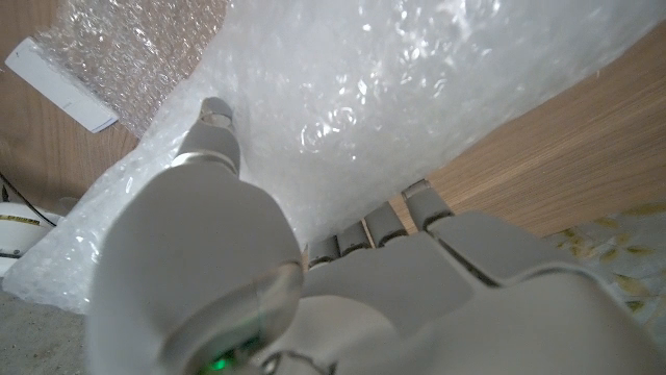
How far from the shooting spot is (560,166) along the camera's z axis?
0.911ft

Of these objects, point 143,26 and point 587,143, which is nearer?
point 143,26

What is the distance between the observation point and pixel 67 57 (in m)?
0.233

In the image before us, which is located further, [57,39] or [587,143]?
[587,143]

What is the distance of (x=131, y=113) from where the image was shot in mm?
271

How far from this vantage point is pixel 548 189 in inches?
11.94

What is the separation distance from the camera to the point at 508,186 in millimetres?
307

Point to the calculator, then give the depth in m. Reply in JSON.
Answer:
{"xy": [57, 85], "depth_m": 0.251}

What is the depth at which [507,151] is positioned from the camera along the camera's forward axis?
0.883 feet

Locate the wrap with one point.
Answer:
(416, 83)

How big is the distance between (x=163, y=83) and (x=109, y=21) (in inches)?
2.16

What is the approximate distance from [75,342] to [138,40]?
0.724 m

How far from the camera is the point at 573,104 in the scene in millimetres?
226

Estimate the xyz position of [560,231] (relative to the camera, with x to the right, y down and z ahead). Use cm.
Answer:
(35.9, 5.4, 35.8)

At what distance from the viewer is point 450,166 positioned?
29.1 centimetres

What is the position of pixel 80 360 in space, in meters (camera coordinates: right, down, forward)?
(-0.590, 0.366, 0.553)

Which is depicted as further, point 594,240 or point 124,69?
point 594,240

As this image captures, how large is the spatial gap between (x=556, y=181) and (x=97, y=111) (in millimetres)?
567

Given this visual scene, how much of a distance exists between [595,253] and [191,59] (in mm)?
523
